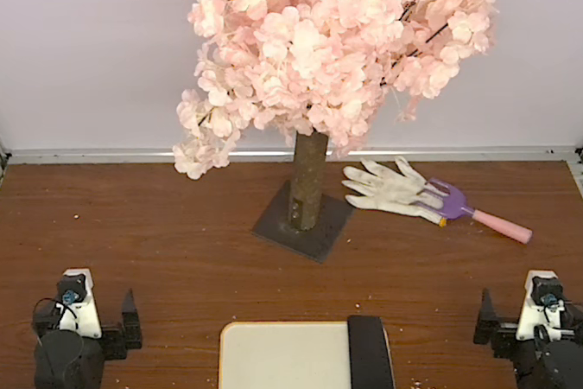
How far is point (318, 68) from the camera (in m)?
0.629
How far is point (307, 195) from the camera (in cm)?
104.9
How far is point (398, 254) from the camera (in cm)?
108.9
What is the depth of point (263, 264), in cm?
109.0
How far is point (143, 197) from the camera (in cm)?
117.0
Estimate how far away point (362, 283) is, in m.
1.042
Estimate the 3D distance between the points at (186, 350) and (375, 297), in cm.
32.1
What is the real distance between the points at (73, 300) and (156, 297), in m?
0.285
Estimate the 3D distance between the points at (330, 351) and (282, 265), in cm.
18.4
